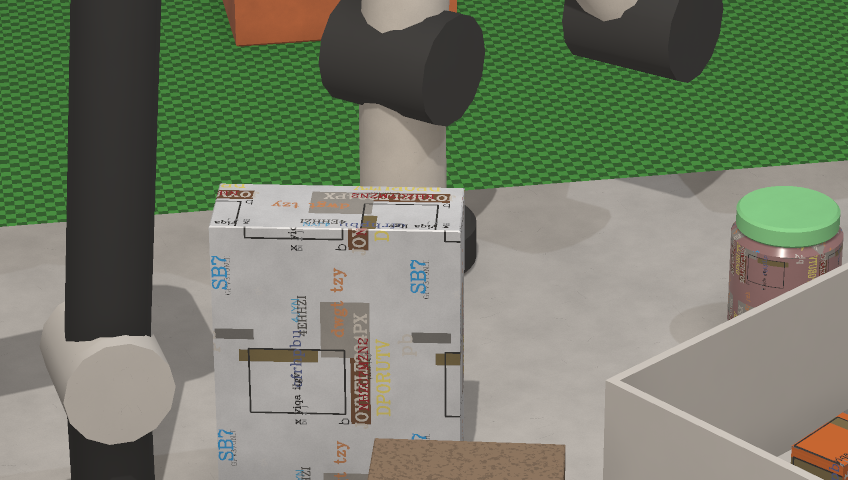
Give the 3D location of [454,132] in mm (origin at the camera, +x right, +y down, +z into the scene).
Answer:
(44, -154, 4403)

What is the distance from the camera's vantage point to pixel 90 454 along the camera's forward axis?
184.8cm

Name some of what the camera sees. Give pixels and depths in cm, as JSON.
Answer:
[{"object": "box", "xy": [334, 325], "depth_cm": 192.4}]

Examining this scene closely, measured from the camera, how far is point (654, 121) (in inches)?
174.56

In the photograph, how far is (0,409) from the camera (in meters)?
2.084

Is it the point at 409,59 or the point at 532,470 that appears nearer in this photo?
the point at 532,470

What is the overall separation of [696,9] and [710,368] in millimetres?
388

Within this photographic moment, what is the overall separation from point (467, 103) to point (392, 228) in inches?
13.32

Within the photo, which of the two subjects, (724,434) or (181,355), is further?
(181,355)

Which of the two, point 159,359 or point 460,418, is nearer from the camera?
point 159,359

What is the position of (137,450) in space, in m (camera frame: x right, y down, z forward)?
(-0.173, 0.127, 1.854)

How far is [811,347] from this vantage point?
6.570 feet

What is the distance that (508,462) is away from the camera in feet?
6.130

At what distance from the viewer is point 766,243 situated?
2121 millimetres

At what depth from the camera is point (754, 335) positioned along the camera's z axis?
1.953m

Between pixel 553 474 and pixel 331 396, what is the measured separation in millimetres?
170

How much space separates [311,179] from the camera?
426.4 centimetres

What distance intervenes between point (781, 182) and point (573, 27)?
0.253 metres
